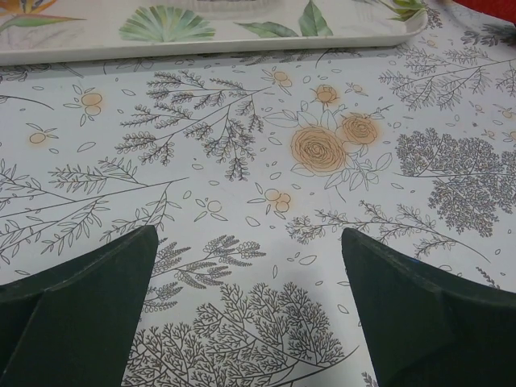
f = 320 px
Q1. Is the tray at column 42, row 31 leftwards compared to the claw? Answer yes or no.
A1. Yes

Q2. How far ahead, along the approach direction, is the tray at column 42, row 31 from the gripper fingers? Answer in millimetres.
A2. 153

